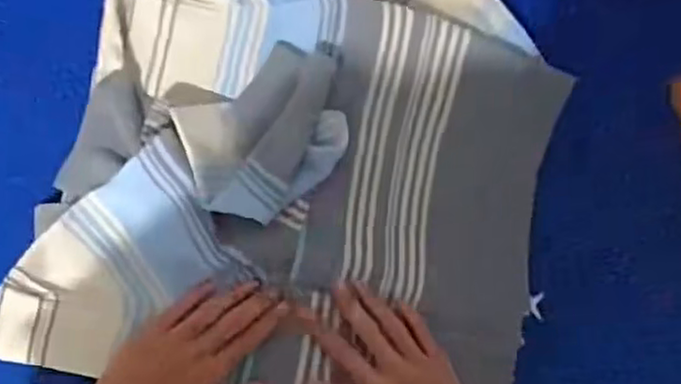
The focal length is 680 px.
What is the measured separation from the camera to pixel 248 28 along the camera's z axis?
1.926 ft

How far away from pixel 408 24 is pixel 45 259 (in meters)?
0.349

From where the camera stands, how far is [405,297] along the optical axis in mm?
575

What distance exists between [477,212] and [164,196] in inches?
10.91

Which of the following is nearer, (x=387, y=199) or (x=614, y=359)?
(x=387, y=199)

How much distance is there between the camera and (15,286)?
0.493 m

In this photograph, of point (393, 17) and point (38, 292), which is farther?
point (393, 17)

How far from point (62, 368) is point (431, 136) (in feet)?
1.165

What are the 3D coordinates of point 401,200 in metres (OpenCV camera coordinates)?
(0.051, 0.008, 0.588)

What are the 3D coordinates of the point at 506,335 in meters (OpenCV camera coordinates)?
(0.141, 0.124, 0.590)

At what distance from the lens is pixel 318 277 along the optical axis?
0.556 metres

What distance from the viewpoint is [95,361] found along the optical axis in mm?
508

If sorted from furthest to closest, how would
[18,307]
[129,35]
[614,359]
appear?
[614,359] > [129,35] > [18,307]

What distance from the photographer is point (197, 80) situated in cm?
57.7

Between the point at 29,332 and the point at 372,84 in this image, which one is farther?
the point at 372,84

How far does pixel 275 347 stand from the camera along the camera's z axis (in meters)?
0.539

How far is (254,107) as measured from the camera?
0.546m

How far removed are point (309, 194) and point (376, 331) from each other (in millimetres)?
125

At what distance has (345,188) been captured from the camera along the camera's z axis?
0.575m

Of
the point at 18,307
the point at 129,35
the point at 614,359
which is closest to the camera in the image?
the point at 18,307

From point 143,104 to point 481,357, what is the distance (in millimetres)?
358

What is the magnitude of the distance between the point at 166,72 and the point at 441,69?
0.233 meters

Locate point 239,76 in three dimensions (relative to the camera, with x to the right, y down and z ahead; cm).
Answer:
(-8.8, -9.8, 58.4)
